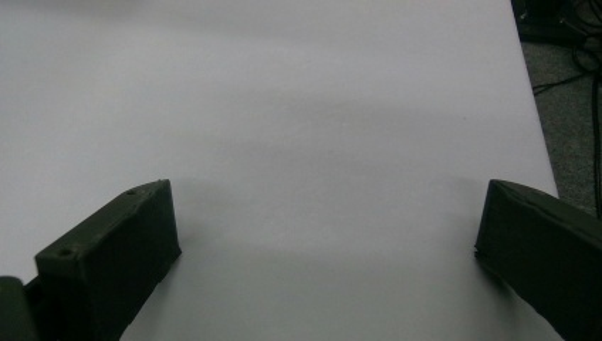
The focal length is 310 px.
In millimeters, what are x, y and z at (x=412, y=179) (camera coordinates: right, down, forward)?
(46, 4, 127)

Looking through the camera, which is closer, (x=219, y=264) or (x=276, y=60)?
(x=219, y=264)

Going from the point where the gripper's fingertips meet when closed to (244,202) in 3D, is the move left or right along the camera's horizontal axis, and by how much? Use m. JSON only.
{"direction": "left", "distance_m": 0.031}

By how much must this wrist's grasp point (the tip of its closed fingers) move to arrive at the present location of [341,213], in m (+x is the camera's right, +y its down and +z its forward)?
(0.007, 0.010, 0.008)

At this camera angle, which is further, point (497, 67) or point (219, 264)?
point (497, 67)

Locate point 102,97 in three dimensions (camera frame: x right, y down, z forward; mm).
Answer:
(-93, -34, 145)

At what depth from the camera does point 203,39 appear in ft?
0.53

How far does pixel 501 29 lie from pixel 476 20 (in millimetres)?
14

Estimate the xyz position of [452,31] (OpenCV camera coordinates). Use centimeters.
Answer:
(8.1, -7.4, 16.3)

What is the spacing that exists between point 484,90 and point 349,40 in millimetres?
70

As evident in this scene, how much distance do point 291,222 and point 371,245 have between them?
0.03m

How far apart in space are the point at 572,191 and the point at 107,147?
3.589 feet

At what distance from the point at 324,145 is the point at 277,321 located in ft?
0.23

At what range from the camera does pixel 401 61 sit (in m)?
0.15

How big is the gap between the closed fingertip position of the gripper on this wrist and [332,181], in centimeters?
1.5

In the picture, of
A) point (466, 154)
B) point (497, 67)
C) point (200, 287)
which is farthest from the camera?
point (497, 67)

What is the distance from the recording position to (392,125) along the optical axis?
0.453ft

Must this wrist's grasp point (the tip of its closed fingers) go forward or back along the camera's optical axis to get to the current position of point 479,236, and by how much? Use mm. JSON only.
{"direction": "back", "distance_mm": 22}

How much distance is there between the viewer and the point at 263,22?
16.6 centimetres

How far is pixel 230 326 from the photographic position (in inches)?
4.04

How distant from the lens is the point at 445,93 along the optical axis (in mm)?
146

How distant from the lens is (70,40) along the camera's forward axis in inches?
6.37

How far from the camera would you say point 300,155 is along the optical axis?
13.1 centimetres

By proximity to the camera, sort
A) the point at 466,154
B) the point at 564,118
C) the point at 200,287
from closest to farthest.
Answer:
1. the point at 200,287
2. the point at 466,154
3. the point at 564,118

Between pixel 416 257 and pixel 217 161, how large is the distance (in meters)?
0.09

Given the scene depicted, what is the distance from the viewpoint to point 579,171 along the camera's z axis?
0.86m

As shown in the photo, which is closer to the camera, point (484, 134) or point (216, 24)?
point (484, 134)
